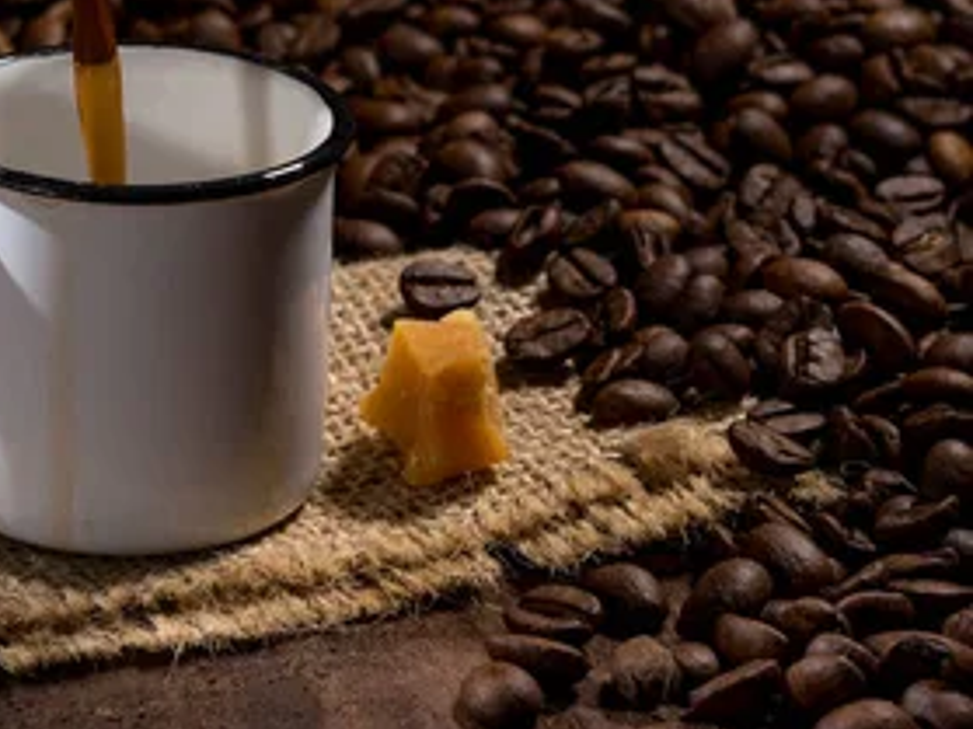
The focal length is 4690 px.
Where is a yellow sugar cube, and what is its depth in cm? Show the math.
Pixel: (441, 399)
Endpoints: (434, 322), (444, 479)
Size in pixels = sqrt((444 - 434)**2 + (479 - 322)**2) = 157 px
Actual size ~ 2.1 cm
Depth = focal length * actual size / size in pixels = 4690 * 2.1 / 157 = 62.7 cm
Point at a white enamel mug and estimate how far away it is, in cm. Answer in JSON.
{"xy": [106, 305], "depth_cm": 58.8}
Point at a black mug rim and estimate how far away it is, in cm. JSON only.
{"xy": [137, 190], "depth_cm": 58.3}
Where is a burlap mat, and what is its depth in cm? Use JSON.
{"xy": [193, 594], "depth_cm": 59.7}
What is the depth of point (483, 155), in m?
0.708
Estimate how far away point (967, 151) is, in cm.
71.0
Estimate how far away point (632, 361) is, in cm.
65.0
